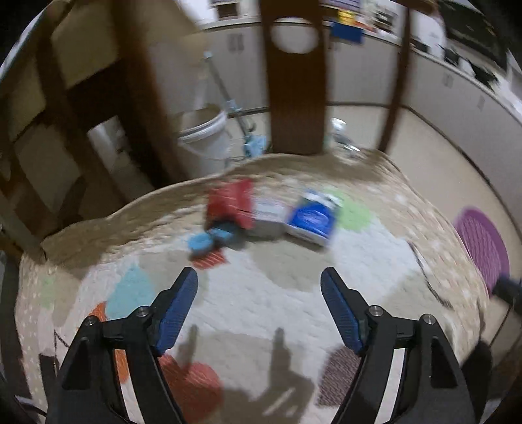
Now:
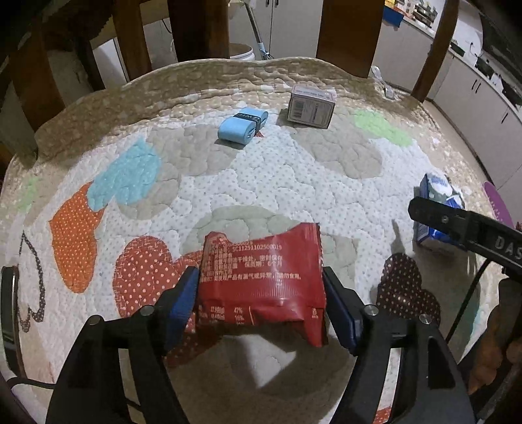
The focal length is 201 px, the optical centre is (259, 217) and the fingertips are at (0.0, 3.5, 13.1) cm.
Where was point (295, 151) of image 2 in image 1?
[253, 273]
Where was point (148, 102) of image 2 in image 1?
[131, 228]
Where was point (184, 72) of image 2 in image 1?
[153, 201]
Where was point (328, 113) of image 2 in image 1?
[279, 229]
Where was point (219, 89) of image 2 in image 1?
[187, 208]
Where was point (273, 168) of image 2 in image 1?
[236, 294]
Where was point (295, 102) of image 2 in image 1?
[251, 223]
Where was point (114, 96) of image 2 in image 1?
[102, 224]
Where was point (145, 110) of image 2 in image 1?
[131, 234]
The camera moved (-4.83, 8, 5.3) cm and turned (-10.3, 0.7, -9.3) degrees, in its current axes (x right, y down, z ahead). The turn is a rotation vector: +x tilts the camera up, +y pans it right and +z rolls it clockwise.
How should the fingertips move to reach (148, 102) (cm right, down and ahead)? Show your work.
Match in image 1: (131, 228)
Lens distortion: too large to triangulate
Depth ≈ 18.4 cm
Right of the camera ≈ -13.2 cm
Down from the camera ≈ -13.6 cm
Offset = (right, down, depth) − fingertips = (-13.2, -13.6, 18.4) − (0.0, 3.5, 13.1) = (-13.2, -17.1, 5.3) cm
Between the fingers? no
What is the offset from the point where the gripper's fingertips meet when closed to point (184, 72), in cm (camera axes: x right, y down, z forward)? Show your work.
Match in image 1: (153, 201)
Lens distortion: too large to triangulate
Depth ≈ 17.4 cm
Right of the camera ≈ -8.6 cm
Down from the camera ≈ -16.5 cm
Offset = (right, down, depth) − fingertips = (-8.6, -16.5, 17.4) − (0.0, 3.5, 13.1) = (-8.6, -20.0, 4.3) cm
Between the fingers? no
